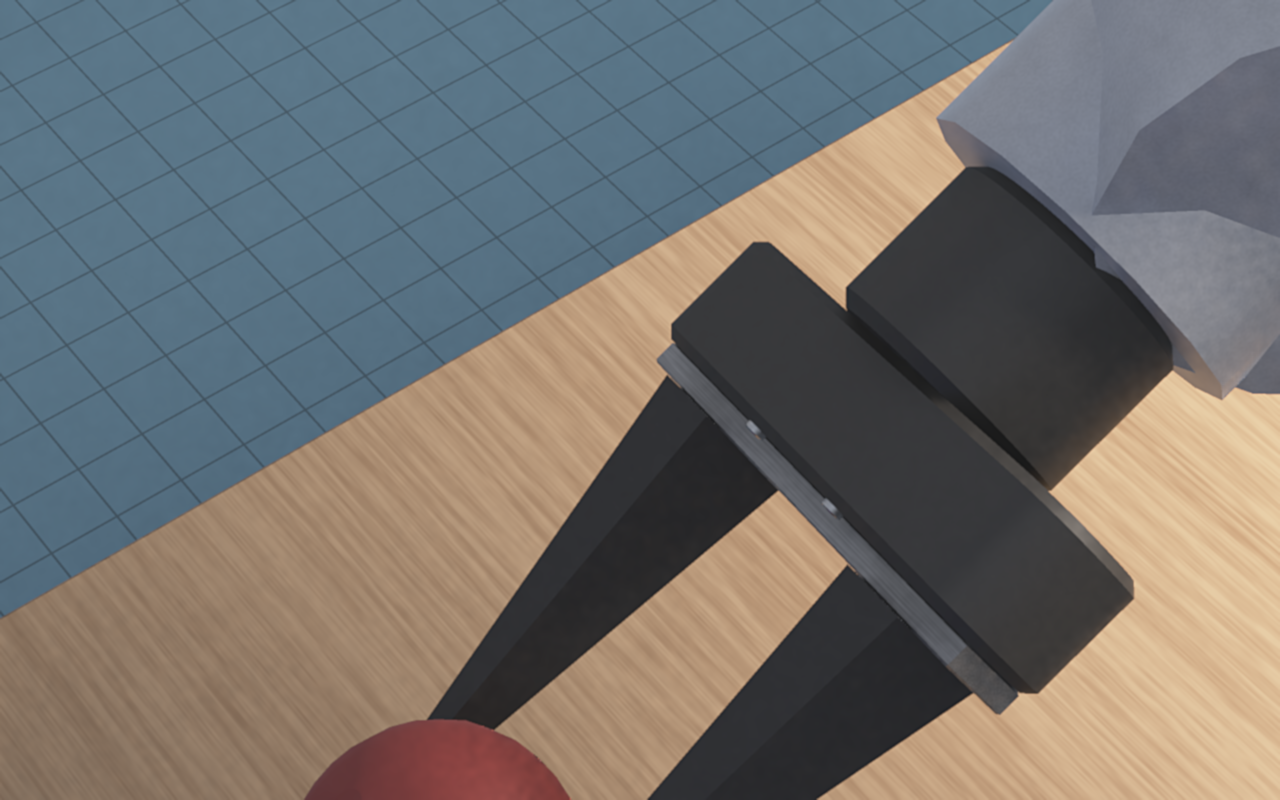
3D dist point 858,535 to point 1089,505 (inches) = 10.0
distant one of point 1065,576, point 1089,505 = point 1089,505
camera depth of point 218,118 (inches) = 67.4
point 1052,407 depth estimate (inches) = 20.7
